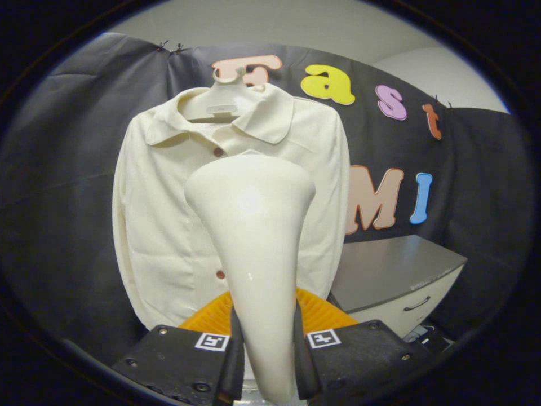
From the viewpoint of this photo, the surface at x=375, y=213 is 71 centimeters away.
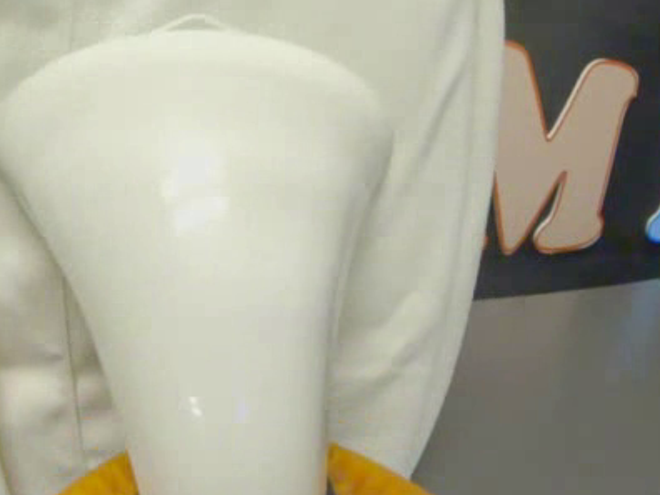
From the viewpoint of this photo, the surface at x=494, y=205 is 66 centimeters away.
